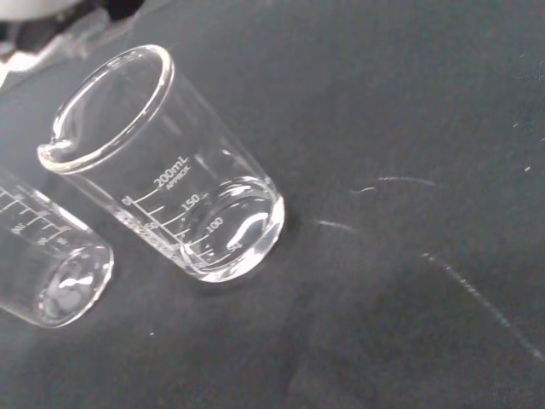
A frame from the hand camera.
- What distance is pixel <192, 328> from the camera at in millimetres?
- 248 mm
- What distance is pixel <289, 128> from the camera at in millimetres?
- 301 mm
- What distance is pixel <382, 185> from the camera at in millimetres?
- 240 mm
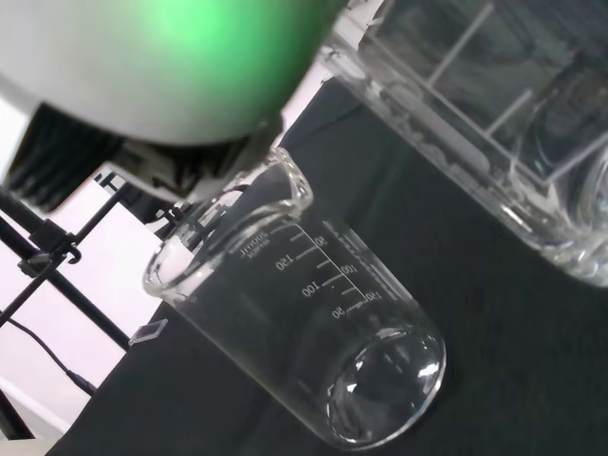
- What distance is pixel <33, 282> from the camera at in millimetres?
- 640 mm
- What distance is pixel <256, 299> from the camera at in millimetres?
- 183 mm
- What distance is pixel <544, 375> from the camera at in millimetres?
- 181 mm
